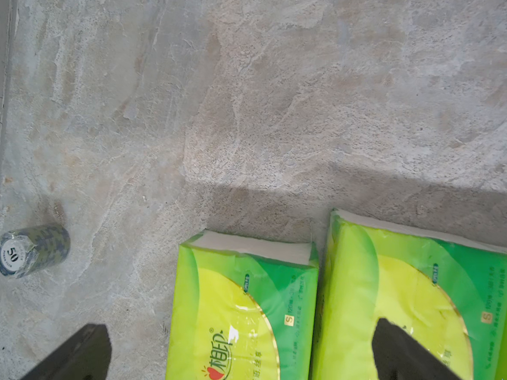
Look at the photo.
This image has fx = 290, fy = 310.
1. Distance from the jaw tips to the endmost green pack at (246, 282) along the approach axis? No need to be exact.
7 cm.
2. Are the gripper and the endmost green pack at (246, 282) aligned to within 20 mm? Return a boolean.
False
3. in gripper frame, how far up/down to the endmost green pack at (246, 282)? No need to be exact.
5 cm down.
